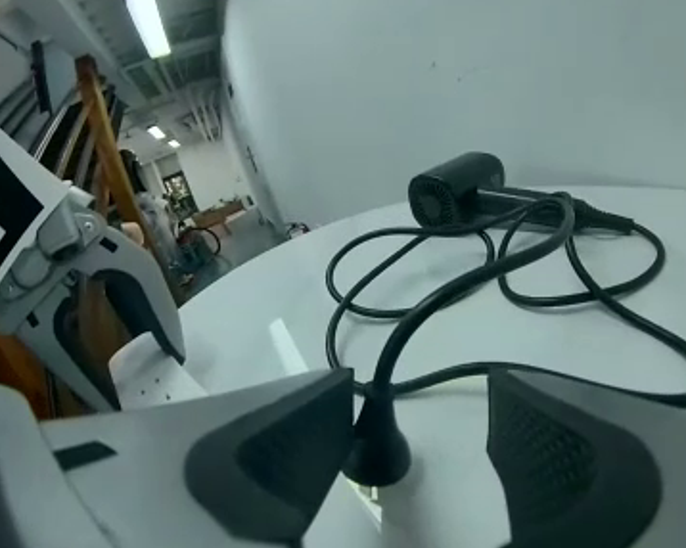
Query: How far back from the lens is the spot at (527, 324)?
Result: 157 mm
Query: How far back from the lens is the spot at (633, 104)?
Result: 184 mm
Query: How far back from the lens is the spot at (420, 167)?
Result: 625 mm
Query: How far back from the lens is the spot at (654, 171)?
Result: 199 mm
Query: How far back from the lens is the spot at (317, 110)?
Result: 1021 mm
Query: How far back from the lens is the spot at (430, 250)?
Result: 285 mm
Query: how far the spot at (654, 171) from the spot at (317, 110)
Result: 1082 mm
Query: How far off is the spot at (633, 104) from the spot at (527, 324)?
Result: 301 mm
